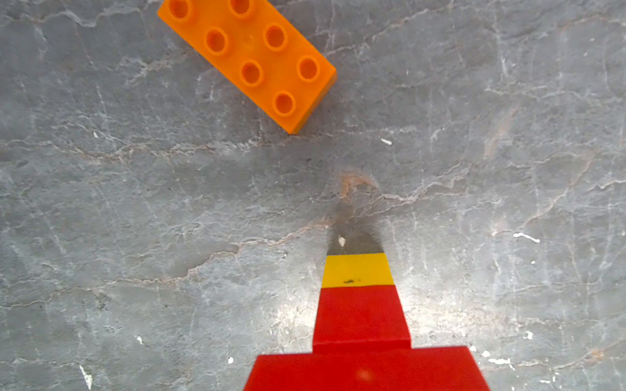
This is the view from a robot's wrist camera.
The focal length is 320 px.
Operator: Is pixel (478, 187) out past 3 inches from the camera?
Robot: yes
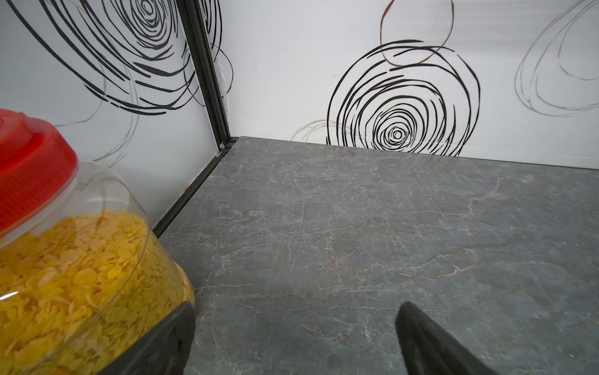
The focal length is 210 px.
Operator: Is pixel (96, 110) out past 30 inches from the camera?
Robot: no
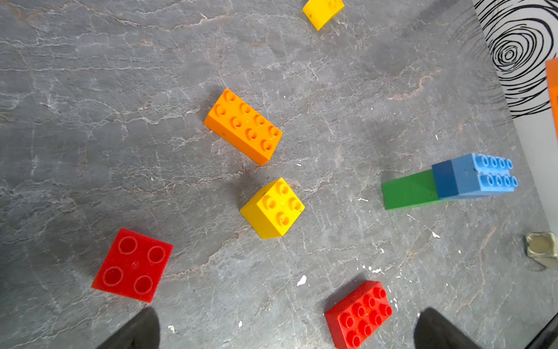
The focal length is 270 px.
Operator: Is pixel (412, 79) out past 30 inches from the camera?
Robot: no
